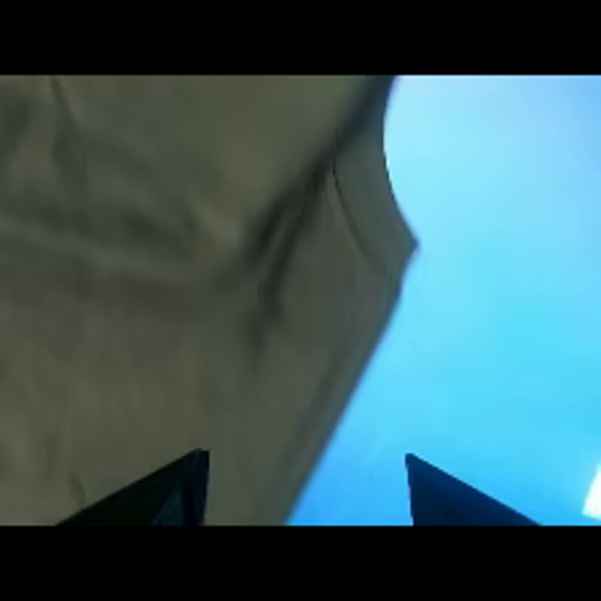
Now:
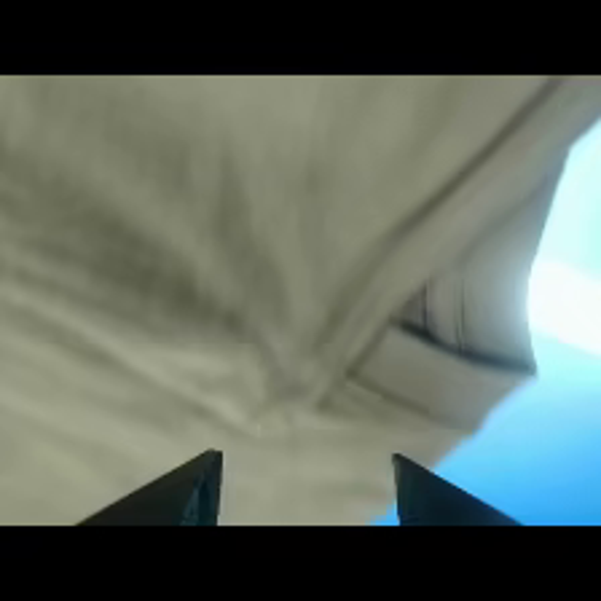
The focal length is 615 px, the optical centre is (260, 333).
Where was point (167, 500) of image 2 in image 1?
on the gripper
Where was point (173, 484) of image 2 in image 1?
on the gripper
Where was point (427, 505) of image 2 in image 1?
on the gripper
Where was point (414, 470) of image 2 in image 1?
on the gripper
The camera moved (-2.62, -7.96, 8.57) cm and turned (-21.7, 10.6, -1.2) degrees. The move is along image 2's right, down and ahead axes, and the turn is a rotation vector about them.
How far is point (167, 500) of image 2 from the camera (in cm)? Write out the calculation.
Same point in image 1: it moves with the camera, so can't triangulate
Depth ≈ 12.6 cm
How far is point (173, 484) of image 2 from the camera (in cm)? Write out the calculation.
Same point in image 1: it moves with the camera, so can't triangulate
Depth ≈ 13.6 cm
